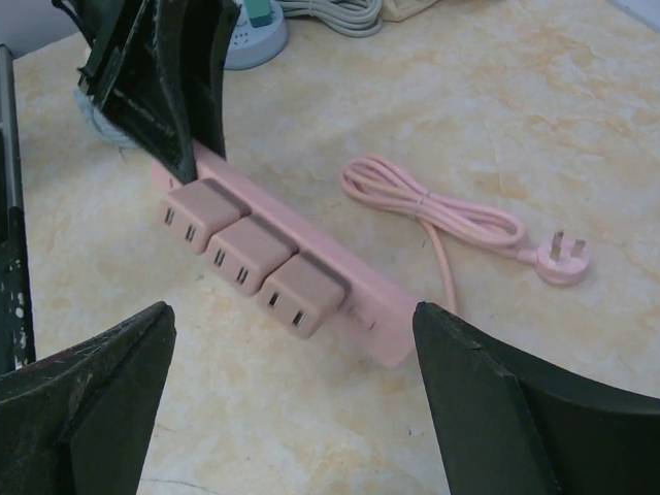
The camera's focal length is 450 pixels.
Tell me if the surface at (319,291) is nearer to the camera than 0.5m.
yes
From where the camera stands, is the surface at (165,43) or the surface at (535,117) closer? Answer in a sentence.
The closer one is the surface at (165,43).
At what distance from the camera does the surface at (95,186) appear? Answer in a sentence.
I'd say 0.489m.
Could you estimate how far the surface at (426,220) is from the camera? Tell me briefly.
Approximately 0.405m.
Work out whether the surface at (165,437) or the surface at (502,395) is the more distant one. Answer in a sentence.
That would be the surface at (165,437).
